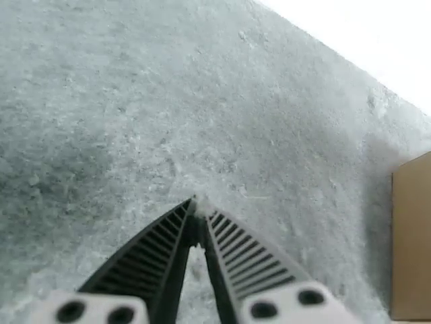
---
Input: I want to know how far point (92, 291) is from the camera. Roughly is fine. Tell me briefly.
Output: Estimated at 8 cm.
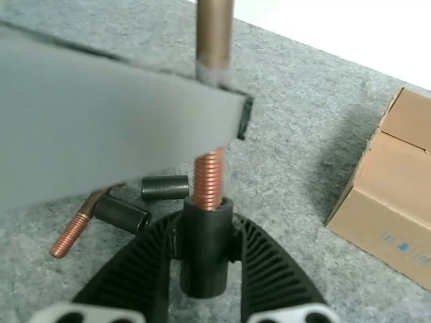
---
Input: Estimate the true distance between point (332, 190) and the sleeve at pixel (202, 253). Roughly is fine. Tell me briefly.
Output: 17 cm
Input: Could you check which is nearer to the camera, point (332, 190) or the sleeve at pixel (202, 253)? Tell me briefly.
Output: That would be the sleeve at pixel (202, 253).
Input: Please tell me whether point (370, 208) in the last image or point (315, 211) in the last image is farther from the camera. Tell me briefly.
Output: It's point (315, 211) in the last image.
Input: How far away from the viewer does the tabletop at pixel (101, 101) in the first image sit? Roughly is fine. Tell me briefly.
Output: 21 cm, roughly.
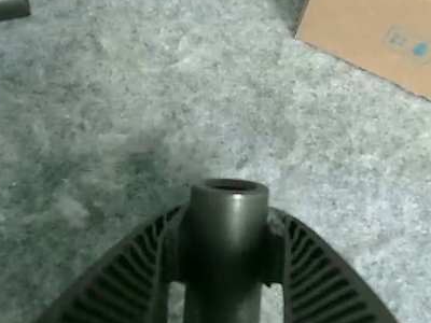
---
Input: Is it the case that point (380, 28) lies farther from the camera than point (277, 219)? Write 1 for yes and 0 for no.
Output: 1
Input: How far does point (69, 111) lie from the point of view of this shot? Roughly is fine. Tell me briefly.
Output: About 18 cm from the camera.
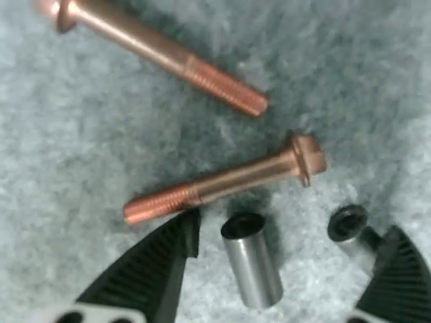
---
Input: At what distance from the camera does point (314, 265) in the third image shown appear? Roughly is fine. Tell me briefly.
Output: Its depth is about 10 cm.
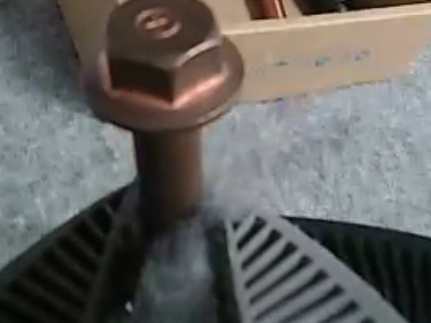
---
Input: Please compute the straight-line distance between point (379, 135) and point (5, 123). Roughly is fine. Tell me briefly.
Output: Best guess: 16 cm.
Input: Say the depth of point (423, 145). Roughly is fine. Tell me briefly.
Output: Looks like 33 cm.
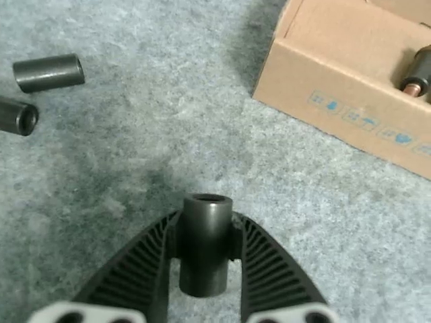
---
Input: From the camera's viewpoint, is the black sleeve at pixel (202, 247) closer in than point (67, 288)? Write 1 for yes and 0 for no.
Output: 1
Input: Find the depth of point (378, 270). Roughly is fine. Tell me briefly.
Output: Maybe 17 cm.
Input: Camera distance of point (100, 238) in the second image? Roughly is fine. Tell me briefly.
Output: Somewhere near 20 cm.
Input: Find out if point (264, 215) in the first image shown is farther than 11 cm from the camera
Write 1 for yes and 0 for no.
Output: 1
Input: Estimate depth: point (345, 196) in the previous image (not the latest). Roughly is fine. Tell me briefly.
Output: Close to 30 cm.
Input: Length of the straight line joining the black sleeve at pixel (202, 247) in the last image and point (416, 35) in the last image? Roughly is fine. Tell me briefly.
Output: Best guess: 26 cm.
